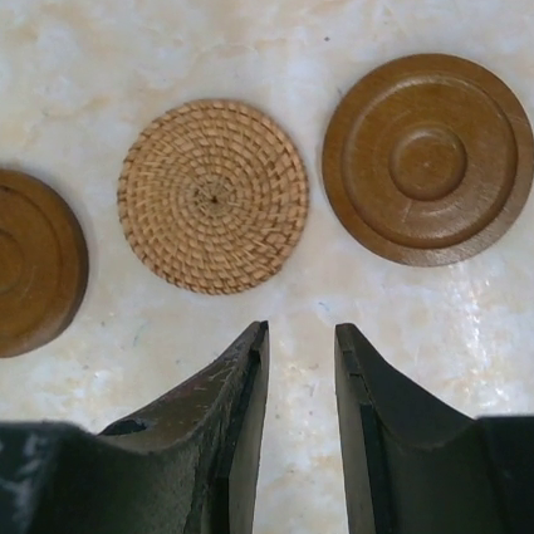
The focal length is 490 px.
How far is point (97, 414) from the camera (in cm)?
28.8
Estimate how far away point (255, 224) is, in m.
0.269
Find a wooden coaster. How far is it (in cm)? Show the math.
Location: (430, 146)
Edge pixels: (353, 235), (504, 84)
Apparent span = √((504 - 353)² + (235 - 84)²) = 214 px
Actual span ≈ 10.8 cm
Depth = focal length · actual span / apparent span = 490 · 10.8 / 214 = 24.7 cm
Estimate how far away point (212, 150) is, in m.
0.268
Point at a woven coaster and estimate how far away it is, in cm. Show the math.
Location: (211, 184)
Edge pixels: (212, 101), (212, 293)
Apparent span = 293 - 101 = 192 px
Actual span ≈ 10.5 cm
Depth = focal length · actual span / apparent span = 490 · 10.5 / 192 = 26.8 cm
